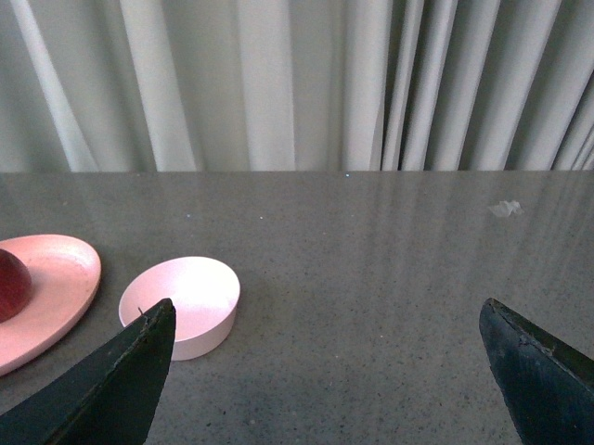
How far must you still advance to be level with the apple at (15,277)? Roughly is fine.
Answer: 24cm.
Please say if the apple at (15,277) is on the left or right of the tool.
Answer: Left.
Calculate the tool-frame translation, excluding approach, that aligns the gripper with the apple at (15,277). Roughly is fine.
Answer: 32cm left, then 18cm down.
